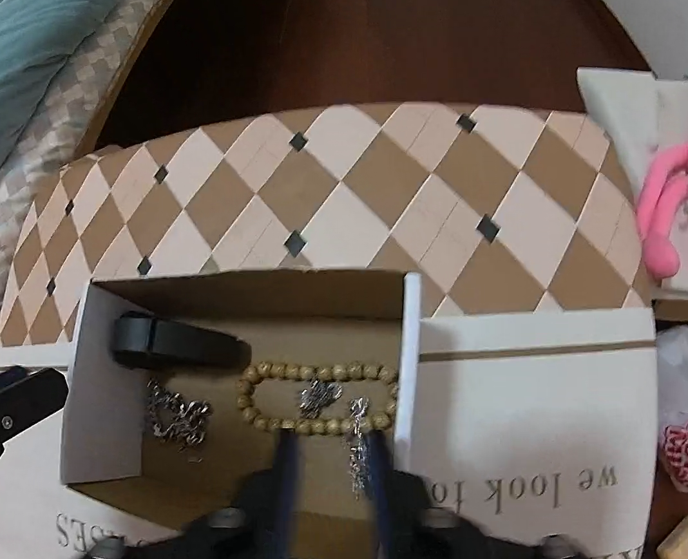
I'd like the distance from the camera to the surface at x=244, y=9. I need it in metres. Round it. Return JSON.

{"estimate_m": 1.13}

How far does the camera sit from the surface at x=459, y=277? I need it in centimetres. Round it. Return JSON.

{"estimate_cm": 22}

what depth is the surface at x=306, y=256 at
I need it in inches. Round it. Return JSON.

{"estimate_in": 10}

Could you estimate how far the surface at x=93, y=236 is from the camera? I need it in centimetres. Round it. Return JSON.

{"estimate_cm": 30}

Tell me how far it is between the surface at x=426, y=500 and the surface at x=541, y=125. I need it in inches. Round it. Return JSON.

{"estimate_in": 10}

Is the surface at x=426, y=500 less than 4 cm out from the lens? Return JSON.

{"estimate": false}

